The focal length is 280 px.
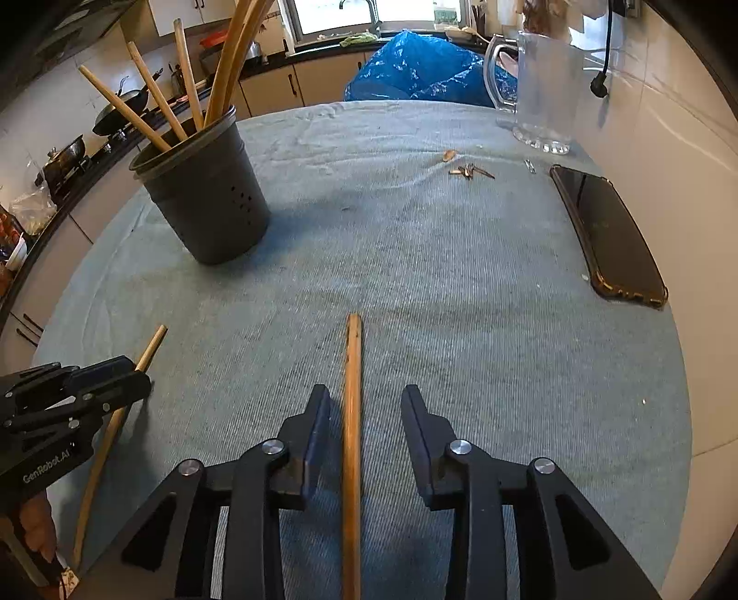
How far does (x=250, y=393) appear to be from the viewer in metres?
0.137

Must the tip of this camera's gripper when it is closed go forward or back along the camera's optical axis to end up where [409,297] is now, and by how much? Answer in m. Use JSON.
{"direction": "forward", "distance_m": 0.026}

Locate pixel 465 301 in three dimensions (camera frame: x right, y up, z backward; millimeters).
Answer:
(55, 9, -148)

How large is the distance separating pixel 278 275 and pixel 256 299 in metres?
0.022

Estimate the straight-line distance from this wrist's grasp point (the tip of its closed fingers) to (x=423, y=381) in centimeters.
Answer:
2.8

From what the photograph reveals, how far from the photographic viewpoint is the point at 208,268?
0.632 feet

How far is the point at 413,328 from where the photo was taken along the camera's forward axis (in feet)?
0.478

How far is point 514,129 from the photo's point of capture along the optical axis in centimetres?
26.4

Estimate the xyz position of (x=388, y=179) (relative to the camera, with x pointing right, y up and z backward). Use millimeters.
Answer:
(21, 118, -220)

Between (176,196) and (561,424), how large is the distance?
0.818 feet

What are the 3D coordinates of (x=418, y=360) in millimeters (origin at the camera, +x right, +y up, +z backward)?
(27, -20, -136)

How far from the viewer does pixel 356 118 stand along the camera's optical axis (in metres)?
0.317

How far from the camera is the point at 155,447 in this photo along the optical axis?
123 millimetres

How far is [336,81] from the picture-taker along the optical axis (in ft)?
3.313

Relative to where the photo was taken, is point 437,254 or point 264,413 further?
point 437,254

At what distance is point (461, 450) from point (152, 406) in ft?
0.580

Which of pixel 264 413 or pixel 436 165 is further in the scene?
pixel 436 165

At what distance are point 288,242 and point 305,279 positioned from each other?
0.134 ft

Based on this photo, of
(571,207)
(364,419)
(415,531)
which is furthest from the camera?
(571,207)

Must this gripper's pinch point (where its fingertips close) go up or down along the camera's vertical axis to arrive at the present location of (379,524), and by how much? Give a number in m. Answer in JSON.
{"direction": "down", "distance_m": 0.051}

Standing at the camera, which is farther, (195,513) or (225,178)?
(225,178)

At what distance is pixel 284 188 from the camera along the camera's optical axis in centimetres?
23.6

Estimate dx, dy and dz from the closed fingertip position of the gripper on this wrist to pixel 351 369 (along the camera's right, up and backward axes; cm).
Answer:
(-0.7, 1.3, -0.4)

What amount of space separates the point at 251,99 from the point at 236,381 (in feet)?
5.585

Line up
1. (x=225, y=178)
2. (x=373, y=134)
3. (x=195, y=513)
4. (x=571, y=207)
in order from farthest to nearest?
(x=373, y=134) → (x=571, y=207) → (x=225, y=178) → (x=195, y=513)

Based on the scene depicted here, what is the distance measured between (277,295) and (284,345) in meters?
0.036

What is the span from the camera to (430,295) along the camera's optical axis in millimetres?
154
